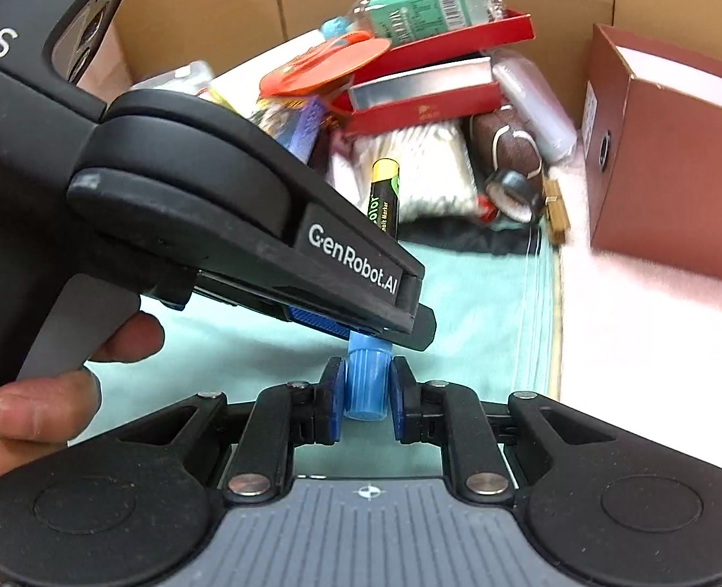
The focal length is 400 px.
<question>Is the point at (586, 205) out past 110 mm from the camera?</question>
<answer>yes</answer>
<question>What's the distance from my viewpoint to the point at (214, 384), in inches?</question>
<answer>6.9 in</answer>
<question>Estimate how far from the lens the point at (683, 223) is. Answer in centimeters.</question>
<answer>16.7 cm</answer>
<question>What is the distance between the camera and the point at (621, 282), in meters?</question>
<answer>0.189 m</answer>
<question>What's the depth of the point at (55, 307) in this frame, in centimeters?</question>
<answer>7.4 cm</answer>
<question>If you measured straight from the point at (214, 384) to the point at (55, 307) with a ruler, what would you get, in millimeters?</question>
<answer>108 mm</answer>
